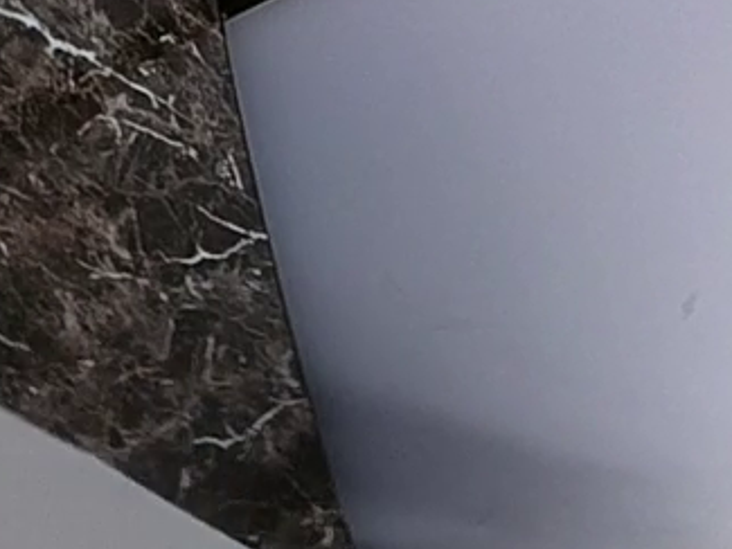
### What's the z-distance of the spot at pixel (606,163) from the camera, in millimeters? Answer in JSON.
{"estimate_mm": 748}

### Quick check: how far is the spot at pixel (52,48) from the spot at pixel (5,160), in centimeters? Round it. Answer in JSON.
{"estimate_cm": 12}

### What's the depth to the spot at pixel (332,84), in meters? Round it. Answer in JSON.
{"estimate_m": 0.88}

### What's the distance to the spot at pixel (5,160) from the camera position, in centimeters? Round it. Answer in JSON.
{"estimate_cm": 50}

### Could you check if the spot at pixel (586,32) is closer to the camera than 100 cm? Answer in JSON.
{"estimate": true}

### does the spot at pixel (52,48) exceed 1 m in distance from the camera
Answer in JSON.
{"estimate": false}

